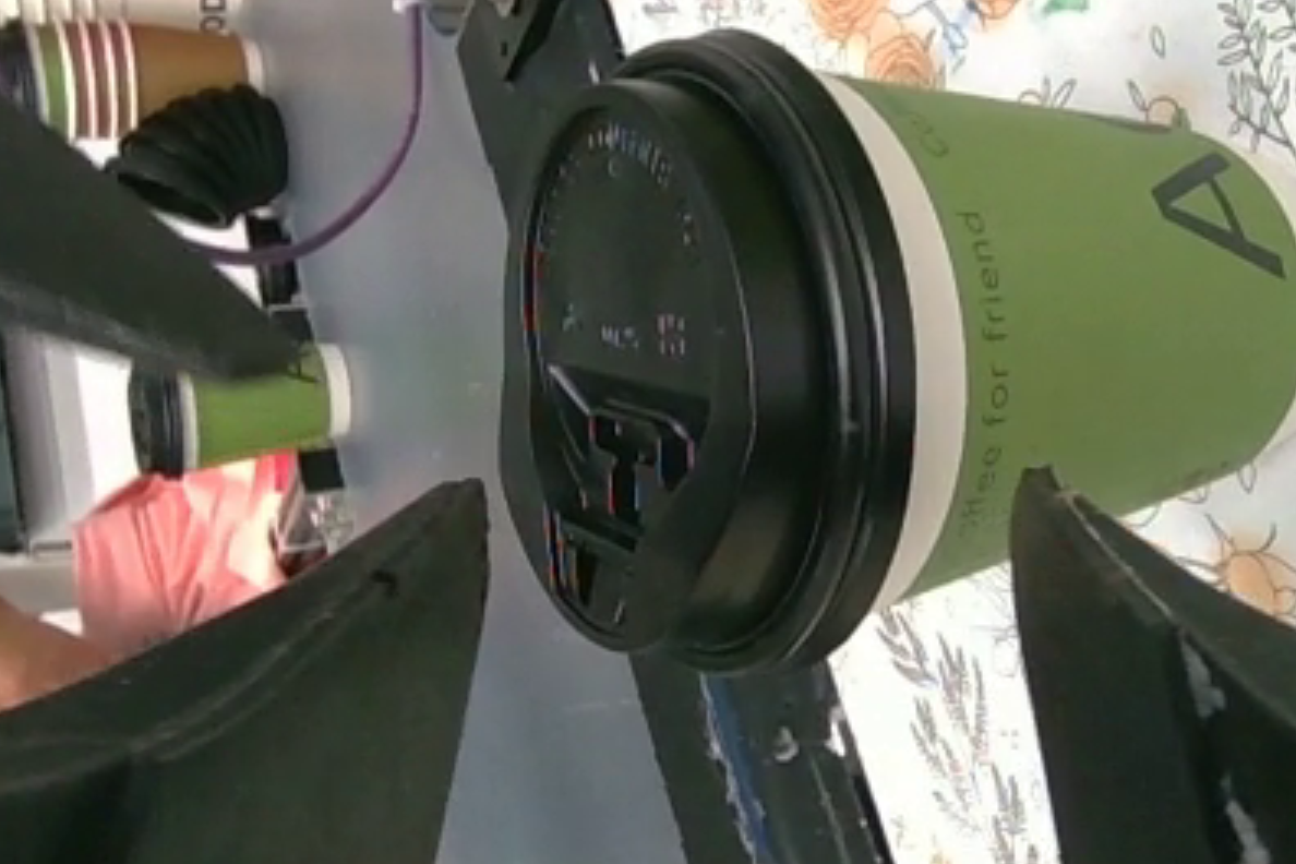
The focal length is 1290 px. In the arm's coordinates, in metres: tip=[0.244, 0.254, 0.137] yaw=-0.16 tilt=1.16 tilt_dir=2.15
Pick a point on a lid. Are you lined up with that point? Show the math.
Lid: pixel (705, 378)
Going straight down, the gripper lands at: (777, 505)
Error right in the picture: about -0.012 m
Error up in the picture: about 0.013 m
Picture right, in the arm's axes = (cos(yaw), sin(yaw)) = (cos(-0.16), sin(-0.16)) = (0.987, -0.159)
Picture up, in the arm's axes = (-sin(yaw), cos(yaw)) = (0.159, 0.987)
Move = error right * picture right + error up * picture up = -0.012 * (0.987, -0.159) + 0.013 * (0.159, 0.987) = (-0.010, 0.015) m
New position = tip + move = (0.244, 0.254) + (-0.010, 0.015) = (0.234, 0.269) m
Distance to move = sqrt((-0.010)^2 + 0.015^2) = 0.018 m
Lined up (within 0.02 m)? 0.018 < 0.02, so yes
